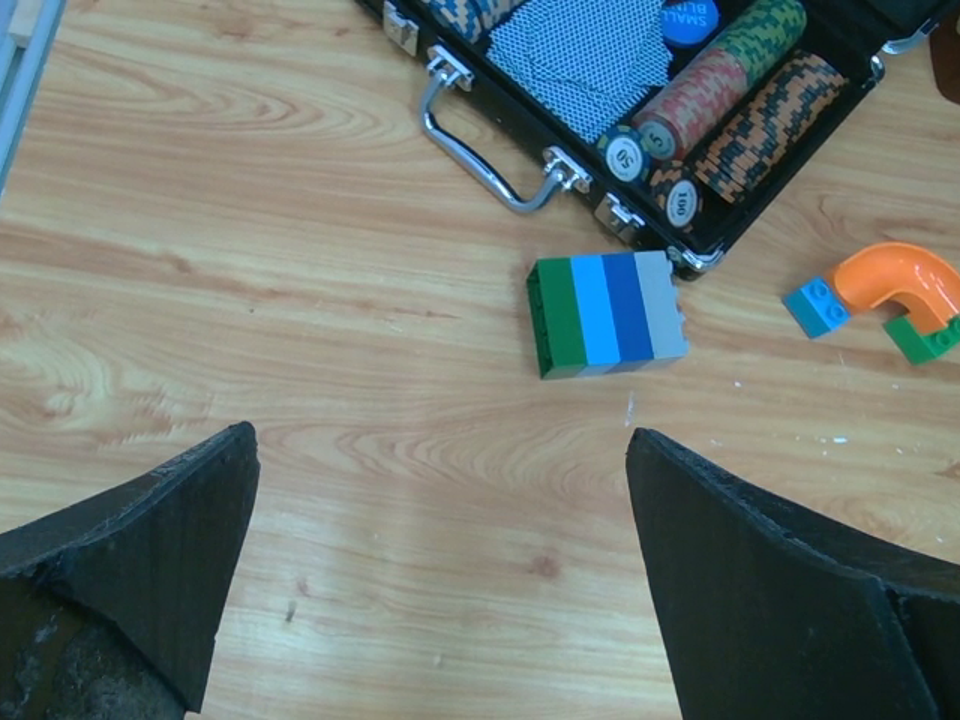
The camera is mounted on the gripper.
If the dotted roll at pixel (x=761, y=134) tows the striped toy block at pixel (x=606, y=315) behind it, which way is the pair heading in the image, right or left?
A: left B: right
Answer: B
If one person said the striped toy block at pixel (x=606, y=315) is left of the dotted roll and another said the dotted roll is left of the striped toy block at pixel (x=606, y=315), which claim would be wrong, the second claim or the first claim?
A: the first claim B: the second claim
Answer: B
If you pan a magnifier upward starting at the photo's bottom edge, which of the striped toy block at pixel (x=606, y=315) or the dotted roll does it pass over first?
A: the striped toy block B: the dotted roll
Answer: A
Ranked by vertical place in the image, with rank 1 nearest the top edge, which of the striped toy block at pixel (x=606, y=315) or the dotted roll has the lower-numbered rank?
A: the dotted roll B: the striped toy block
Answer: A
